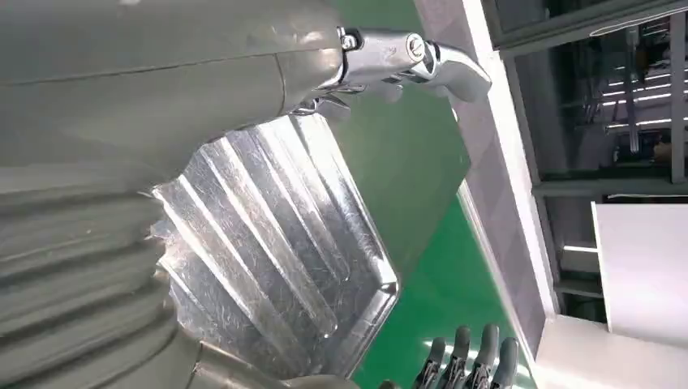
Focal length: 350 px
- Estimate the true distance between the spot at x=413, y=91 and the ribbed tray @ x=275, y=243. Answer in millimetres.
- ~373mm.
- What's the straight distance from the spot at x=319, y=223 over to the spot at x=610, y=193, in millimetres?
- ~2316mm.
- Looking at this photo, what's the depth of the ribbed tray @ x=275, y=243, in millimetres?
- ~284mm.
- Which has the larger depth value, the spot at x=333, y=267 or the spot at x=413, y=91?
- The spot at x=413, y=91.
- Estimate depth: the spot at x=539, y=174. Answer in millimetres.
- ~2410mm.
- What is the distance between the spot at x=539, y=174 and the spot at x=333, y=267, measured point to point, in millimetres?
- ~2485mm.
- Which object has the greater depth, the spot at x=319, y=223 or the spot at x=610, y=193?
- The spot at x=610, y=193.
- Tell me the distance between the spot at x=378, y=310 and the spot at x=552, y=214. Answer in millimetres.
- ~2484mm.
